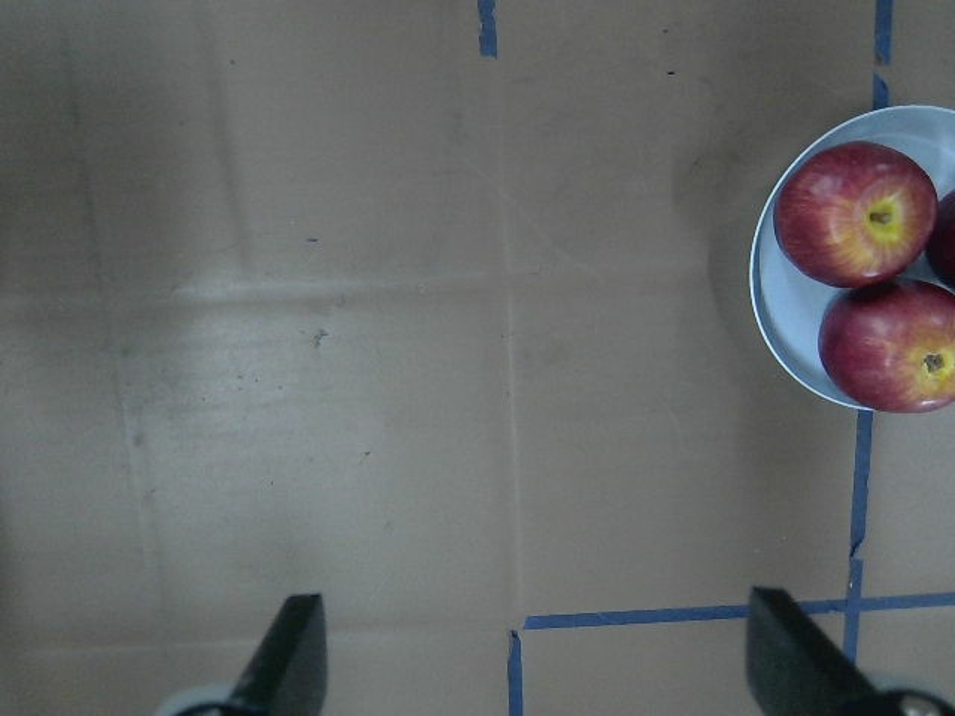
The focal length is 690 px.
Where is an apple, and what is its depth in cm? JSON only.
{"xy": [854, 217], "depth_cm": 36.0}
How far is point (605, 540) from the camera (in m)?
0.470
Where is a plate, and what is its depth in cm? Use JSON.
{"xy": [791, 302], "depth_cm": 43.2}
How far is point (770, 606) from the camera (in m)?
0.135
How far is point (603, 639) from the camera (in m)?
0.484
